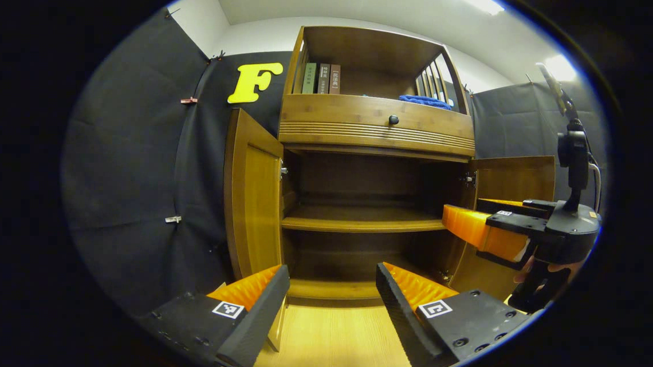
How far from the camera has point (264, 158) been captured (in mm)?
305

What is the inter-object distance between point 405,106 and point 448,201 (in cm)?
40.1

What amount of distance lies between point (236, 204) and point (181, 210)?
93.7cm

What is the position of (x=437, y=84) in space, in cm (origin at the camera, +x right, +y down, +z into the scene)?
(45.7, -46.4, 54.9)

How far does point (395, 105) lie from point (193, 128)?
0.998m

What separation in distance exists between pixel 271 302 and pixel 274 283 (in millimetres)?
20

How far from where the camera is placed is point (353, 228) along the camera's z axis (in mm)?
449

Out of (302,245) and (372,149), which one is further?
(302,245)

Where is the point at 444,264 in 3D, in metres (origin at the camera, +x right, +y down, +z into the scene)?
(0.416, 0.332, 0.491)

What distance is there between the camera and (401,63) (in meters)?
0.652

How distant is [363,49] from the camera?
0.594 meters

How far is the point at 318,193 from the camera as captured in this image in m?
0.830

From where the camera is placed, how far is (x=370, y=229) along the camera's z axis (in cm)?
44.8

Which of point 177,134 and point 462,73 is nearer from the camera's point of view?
point 177,134

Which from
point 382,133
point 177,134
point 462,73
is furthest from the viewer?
point 462,73

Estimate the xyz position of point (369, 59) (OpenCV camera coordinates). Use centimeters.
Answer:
(20.3, -67.4, 66.8)

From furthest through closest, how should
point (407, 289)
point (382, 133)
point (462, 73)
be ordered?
point (462, 73), point (382, 133), point (407, 289)

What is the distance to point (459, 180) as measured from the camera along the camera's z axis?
18.98 inches

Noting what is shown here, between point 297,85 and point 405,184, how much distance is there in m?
0.677

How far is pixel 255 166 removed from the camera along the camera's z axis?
0.821ft

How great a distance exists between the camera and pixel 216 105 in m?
0.804

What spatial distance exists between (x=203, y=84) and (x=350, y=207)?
1153 mm

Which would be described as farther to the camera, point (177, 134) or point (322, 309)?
point (177, 134)
